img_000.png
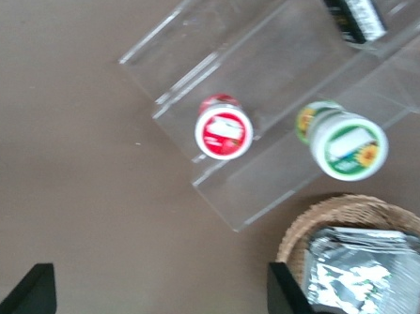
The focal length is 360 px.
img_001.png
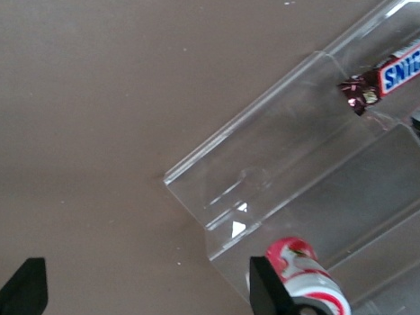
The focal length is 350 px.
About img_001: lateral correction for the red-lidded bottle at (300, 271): right
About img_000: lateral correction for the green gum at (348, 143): right
